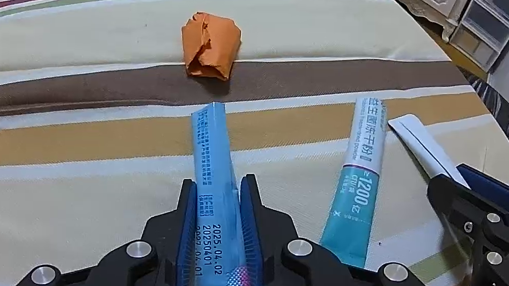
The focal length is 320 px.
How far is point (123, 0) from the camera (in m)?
0.229
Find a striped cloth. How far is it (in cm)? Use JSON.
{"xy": [9, 136], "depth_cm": 13.9}
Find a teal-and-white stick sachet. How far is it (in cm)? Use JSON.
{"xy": [360, 177], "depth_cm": 13.1}
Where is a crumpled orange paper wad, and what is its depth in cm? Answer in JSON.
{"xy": [211, 46], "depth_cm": 17.4}
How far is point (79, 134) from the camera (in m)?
0.146
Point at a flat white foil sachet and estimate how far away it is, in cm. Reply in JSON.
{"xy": [422, 144], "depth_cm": 14.9}
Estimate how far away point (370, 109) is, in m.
0.153
